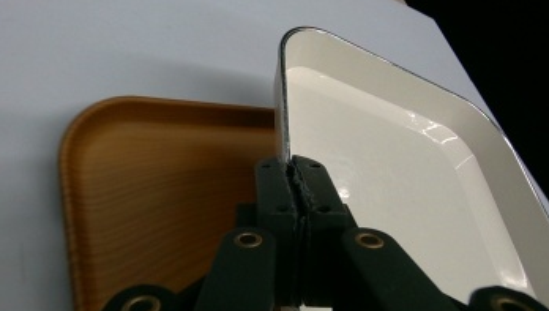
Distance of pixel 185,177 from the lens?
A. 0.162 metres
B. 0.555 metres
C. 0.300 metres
A
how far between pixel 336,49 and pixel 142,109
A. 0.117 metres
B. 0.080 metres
A
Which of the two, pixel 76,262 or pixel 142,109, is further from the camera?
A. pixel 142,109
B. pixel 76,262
A
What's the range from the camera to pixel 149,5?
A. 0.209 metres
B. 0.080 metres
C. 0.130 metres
A
